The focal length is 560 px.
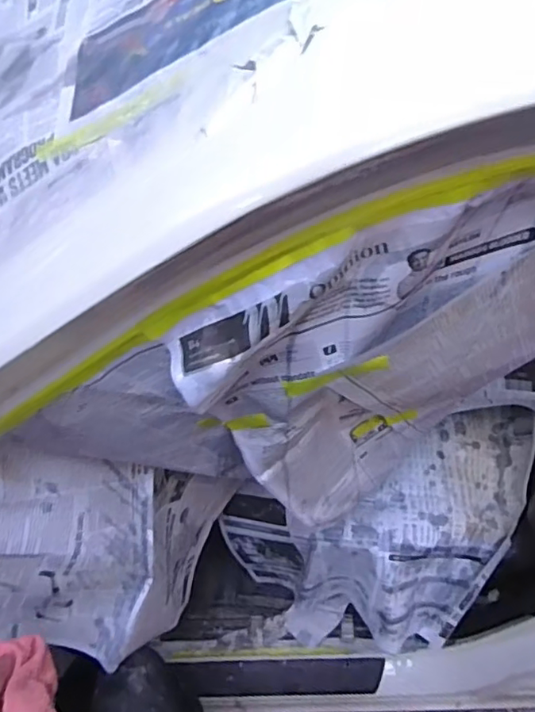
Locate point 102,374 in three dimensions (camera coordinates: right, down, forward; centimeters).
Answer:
(-12.4, 1.4, 42.2)

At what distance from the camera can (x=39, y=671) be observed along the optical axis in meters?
0.57

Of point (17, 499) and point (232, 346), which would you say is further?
point (17, 499)

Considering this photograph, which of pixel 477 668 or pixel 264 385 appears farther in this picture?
pixel 477 668

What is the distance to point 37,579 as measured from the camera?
0.65 metres

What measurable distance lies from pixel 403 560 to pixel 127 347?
72.5 centimetres

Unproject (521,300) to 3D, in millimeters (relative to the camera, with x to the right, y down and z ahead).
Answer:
(223, -49, 493)

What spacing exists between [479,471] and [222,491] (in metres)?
0.47

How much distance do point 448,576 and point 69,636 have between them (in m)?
0.66

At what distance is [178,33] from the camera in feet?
1.23

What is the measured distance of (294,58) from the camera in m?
0.32

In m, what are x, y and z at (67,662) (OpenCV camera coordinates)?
(-0.391, 0.599, 1.099)

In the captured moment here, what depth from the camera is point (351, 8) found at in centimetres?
31.8

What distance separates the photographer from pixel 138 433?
532 millimetres

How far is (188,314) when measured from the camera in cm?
38.0

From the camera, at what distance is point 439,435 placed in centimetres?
104.3

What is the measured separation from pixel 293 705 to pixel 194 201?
1284 mm

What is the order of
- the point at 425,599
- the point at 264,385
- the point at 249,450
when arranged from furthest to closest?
the point at 425,599
the point at 249,450
the point at 264,385

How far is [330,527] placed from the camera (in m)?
0.94

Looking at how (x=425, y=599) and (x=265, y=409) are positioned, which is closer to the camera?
(x=265, y=409)

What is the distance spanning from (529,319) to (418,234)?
23.6 centimetres

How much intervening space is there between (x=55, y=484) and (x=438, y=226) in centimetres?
47.7

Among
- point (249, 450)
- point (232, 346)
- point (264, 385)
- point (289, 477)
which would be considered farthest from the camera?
point (289, 477)
